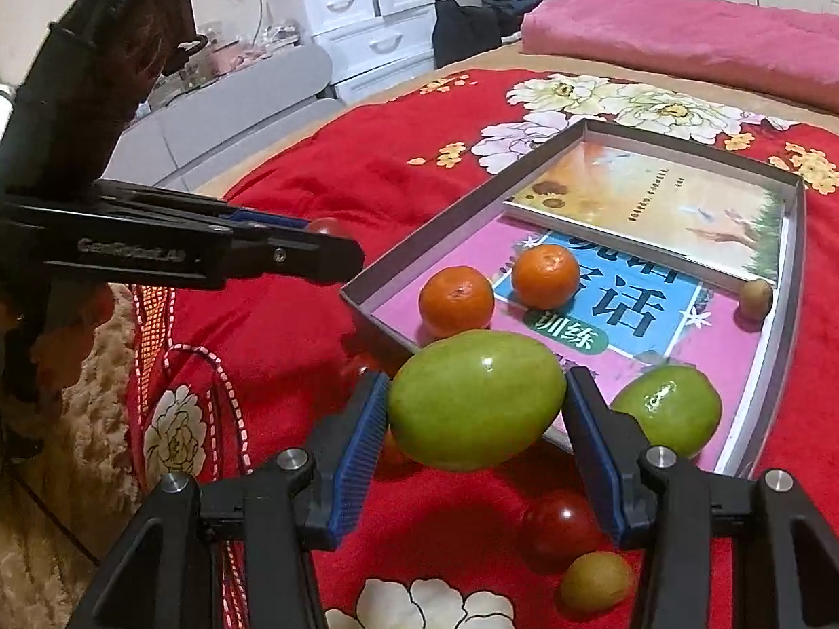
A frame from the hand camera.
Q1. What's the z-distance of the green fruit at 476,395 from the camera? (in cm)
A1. The green fruit at 476,395 sits about 9.8 centimetres away.

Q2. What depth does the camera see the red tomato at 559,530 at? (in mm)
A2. The red tomato at 559,530 sits about 132 millimetres away.

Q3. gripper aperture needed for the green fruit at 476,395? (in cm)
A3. Just about 4.8 centimetres.

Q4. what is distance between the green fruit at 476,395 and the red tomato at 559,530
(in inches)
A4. 3.2 inches

